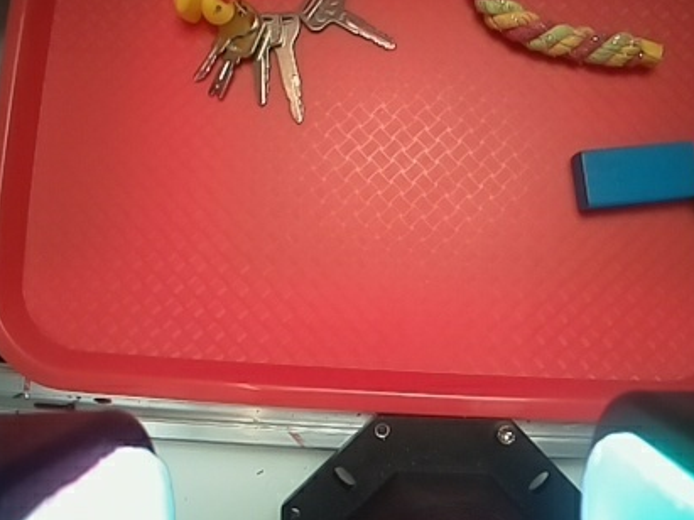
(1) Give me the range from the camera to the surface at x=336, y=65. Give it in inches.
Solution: around 11.5 in
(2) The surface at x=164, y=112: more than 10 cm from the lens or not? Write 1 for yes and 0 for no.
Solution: 1
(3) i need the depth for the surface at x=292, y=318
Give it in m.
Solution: around 0.284 m
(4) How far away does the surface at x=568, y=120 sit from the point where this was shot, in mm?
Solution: around 286 mm
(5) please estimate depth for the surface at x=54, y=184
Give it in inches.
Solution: around 11.6 in
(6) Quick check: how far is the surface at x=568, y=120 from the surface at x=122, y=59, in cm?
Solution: around 24.1 cm
